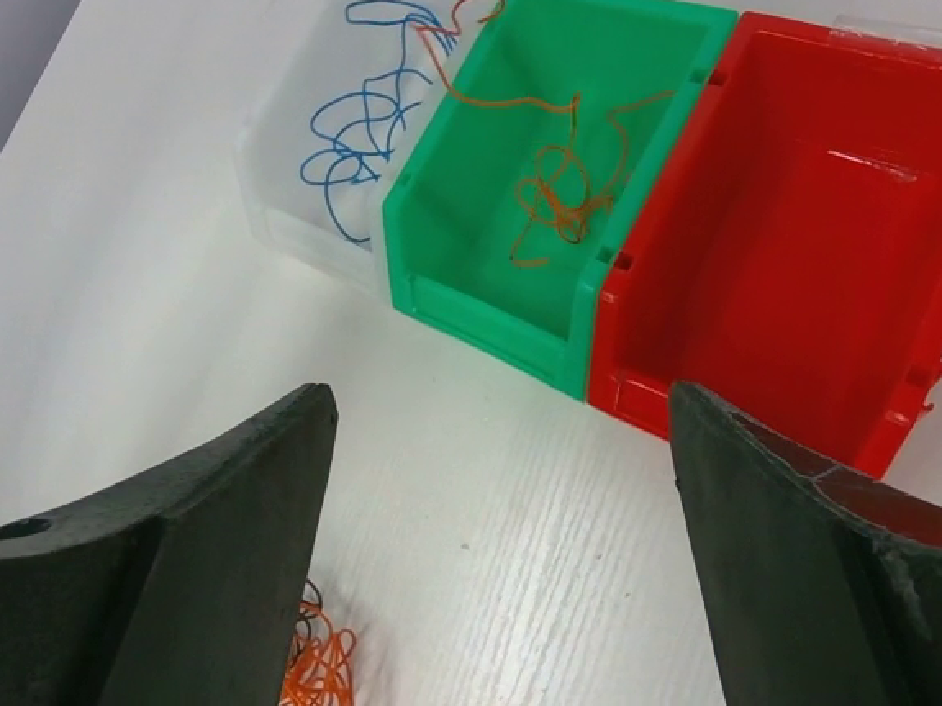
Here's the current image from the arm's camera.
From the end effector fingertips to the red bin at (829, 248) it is 247 millimeters.
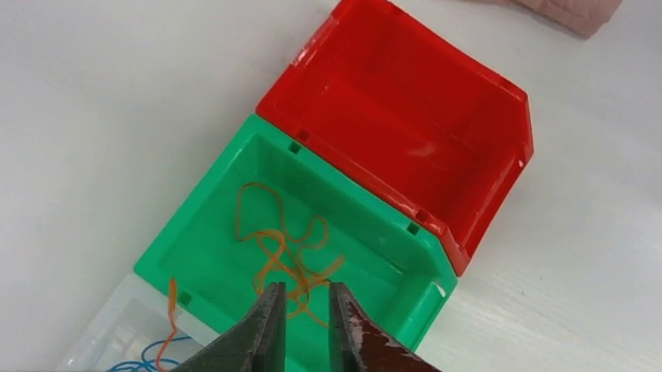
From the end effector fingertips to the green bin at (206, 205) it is 149 millimeters.
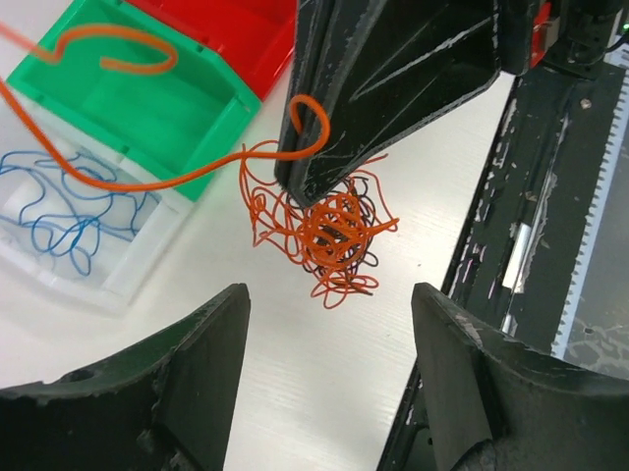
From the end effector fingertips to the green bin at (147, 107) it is 385 millimeters.
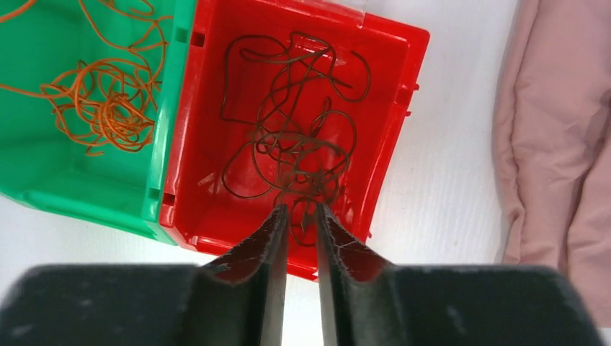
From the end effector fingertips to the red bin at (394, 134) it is 67 millimeters.
